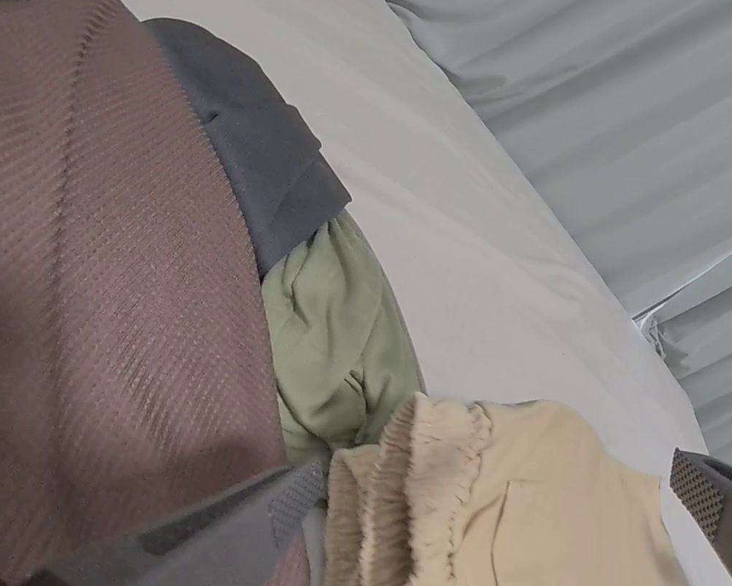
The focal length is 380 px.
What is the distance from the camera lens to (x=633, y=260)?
100.0 cm

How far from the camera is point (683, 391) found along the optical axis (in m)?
1.139

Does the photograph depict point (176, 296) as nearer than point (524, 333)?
Yes

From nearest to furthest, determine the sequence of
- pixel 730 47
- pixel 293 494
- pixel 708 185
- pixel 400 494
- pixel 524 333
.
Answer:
pixel 293 494 < pixel 400 494 < pixel 524 333 < pixel 730 47 < pixel 708 185

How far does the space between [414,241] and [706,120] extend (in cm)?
103.3

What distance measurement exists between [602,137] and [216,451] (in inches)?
43.89

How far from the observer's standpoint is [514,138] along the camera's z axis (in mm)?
947

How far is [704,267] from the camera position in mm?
895

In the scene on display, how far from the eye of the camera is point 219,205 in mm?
139

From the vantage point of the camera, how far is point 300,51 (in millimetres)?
348

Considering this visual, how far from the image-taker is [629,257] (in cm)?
100.3

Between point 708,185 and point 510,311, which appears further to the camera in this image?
point 708,185

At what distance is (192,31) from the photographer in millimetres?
169

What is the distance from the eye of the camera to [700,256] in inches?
34.81

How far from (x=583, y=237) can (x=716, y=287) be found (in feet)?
1.798

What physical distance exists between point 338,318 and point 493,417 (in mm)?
77

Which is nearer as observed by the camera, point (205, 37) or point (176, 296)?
point (176, 296)

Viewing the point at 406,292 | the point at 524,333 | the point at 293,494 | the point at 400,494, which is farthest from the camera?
the point at 524,333

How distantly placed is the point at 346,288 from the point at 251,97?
10.5 centimetres

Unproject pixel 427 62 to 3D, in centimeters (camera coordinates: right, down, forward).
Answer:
(12.2, -56.6, 82.8)

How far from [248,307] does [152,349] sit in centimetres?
3.9

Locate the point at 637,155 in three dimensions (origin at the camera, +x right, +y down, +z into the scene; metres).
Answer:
(0.741, -0.396, 0.828)

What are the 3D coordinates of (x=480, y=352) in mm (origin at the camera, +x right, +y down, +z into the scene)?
(92, 50, 299)
